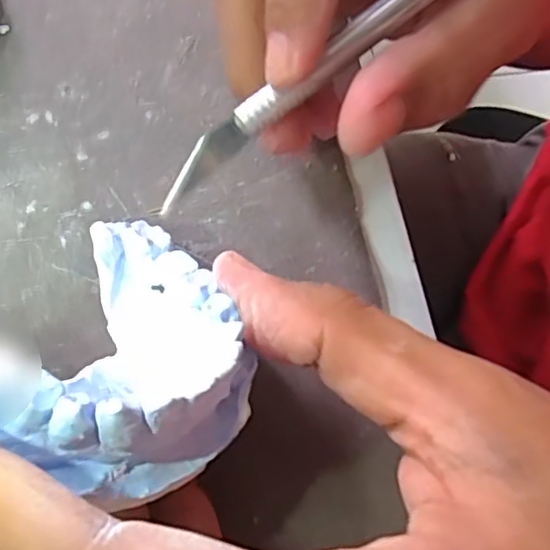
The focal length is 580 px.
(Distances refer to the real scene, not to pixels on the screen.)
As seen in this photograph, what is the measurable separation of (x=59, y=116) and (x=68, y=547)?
0.448 ft

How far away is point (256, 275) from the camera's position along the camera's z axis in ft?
0.404

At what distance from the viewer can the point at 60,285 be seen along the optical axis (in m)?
0.153

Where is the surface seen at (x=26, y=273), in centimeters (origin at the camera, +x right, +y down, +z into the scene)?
(-6.9, 0.0, 15.3)

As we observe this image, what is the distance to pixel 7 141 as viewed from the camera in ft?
0.544

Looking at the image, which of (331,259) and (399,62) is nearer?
(399,62)

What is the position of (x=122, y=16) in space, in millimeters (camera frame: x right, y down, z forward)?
(-52, -90, 187)

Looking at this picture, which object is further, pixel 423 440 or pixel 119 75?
pixel 119 75

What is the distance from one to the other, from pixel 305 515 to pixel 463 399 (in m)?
0.052

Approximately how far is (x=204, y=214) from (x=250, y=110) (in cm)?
4.2

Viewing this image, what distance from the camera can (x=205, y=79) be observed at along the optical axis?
0.591 ft

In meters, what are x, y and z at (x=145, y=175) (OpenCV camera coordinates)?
(-0.038, -0.030, 0.167)

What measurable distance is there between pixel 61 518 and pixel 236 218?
104mm

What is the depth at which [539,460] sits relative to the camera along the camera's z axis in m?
0.108

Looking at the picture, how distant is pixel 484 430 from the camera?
110 millimetres

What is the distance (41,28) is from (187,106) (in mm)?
63

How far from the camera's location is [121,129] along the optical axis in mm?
172

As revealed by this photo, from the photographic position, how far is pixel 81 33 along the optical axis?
7.23 inches

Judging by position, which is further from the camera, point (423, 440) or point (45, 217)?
point (45, 217)

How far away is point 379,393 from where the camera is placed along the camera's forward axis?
11.9cm
